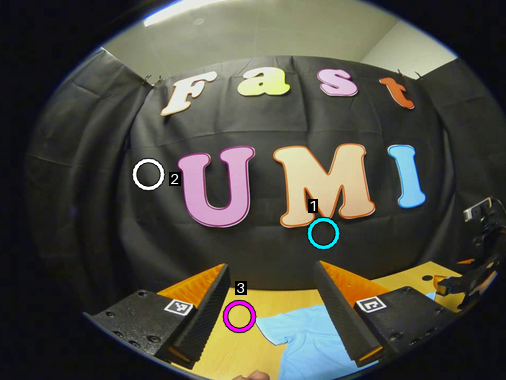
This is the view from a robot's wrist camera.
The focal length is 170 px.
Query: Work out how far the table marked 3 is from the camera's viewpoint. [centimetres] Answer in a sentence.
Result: From the viewpoint of this photo, the table marked 3 is 39.1 cm away.
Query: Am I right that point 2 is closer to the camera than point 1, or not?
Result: no
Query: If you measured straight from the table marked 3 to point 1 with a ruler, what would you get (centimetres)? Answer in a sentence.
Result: Going straight from the table marked 3 to point 1 covers 42.4 cm.
